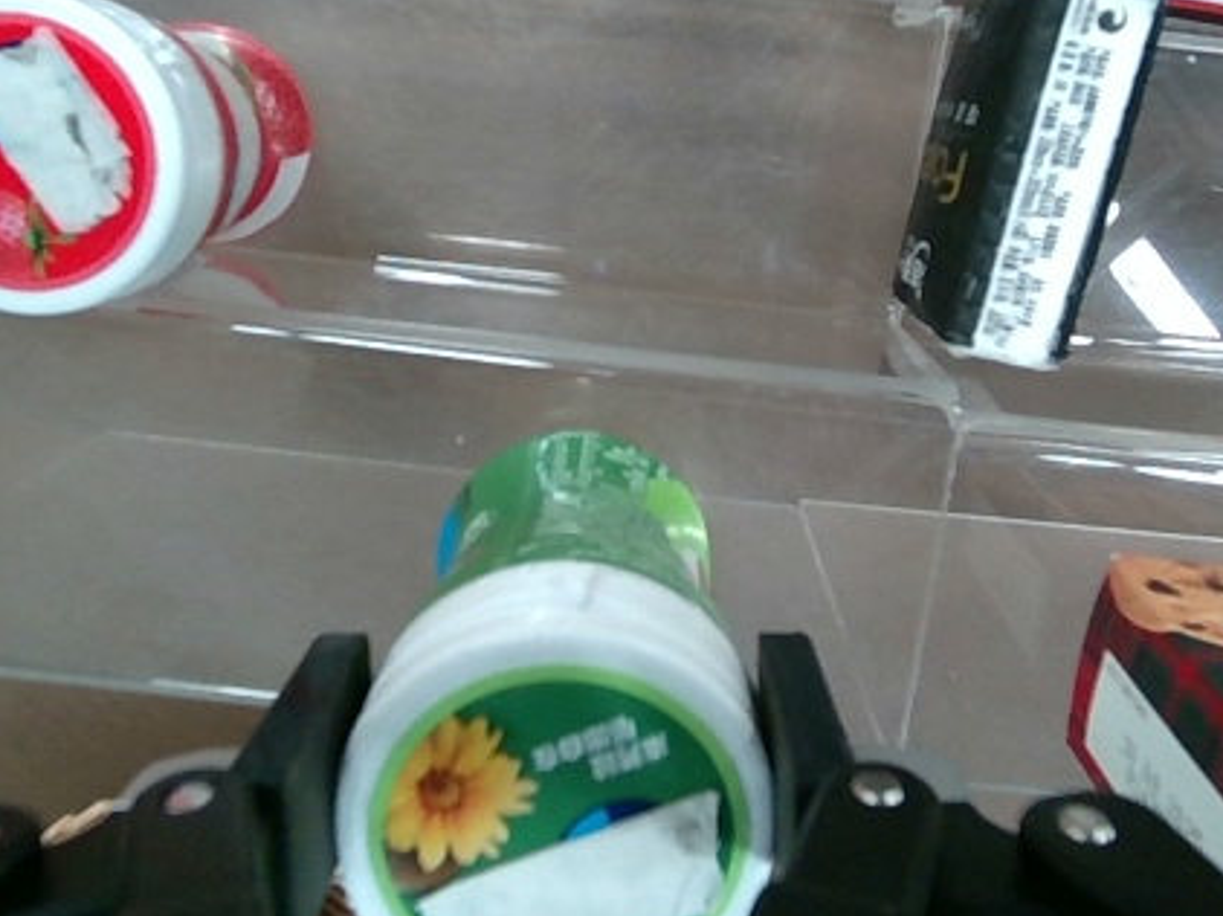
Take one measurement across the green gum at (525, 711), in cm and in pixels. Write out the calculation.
True size: about 4.6 cm
Edge pixels: (360, 711), (752, 711)
Size in pixels = 752 - 360 = 392 px
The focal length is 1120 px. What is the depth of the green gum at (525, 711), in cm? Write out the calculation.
Distance from the camera = focal length * true size / size in pixels = 1120 * 4.6 / 392 = 13.1 cm
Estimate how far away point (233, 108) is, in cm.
21.6
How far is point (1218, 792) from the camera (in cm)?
16.3
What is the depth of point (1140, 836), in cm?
9.6
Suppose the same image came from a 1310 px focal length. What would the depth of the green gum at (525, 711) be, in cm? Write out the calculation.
Distance from the camera = focal length * true size / size in pixels = 1310 * 4.6 / 392 = 15.4 cm
